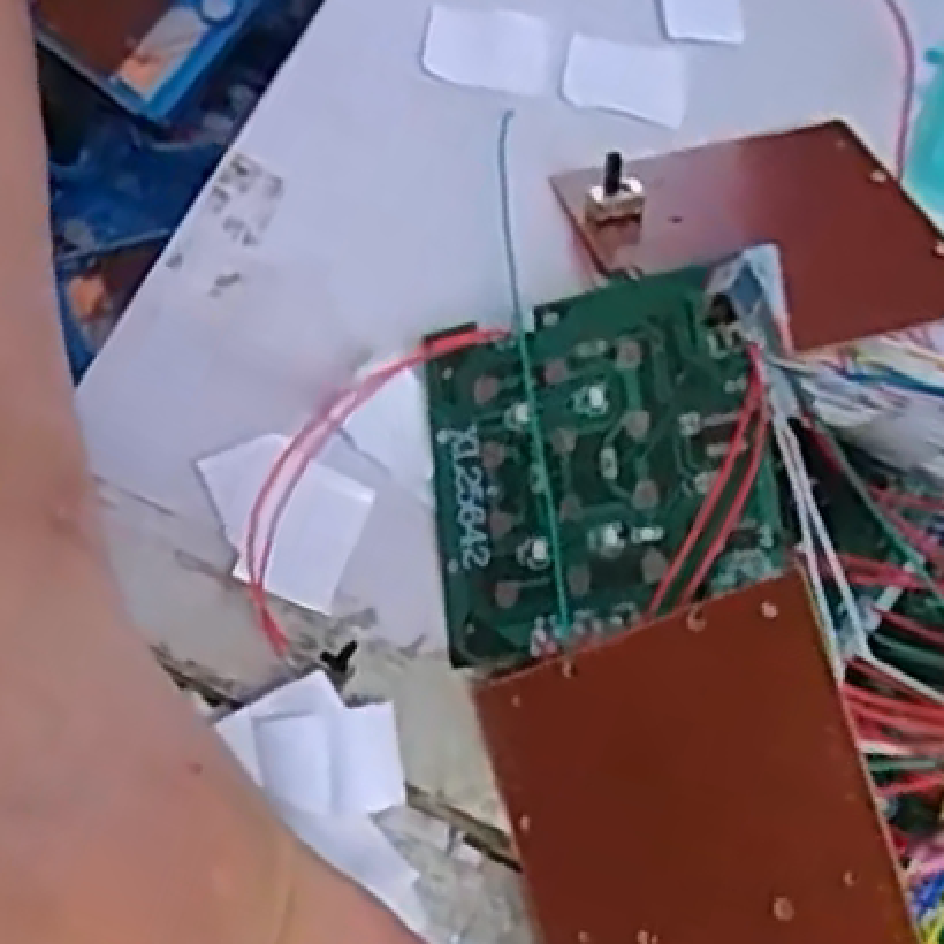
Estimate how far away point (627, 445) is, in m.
0.275
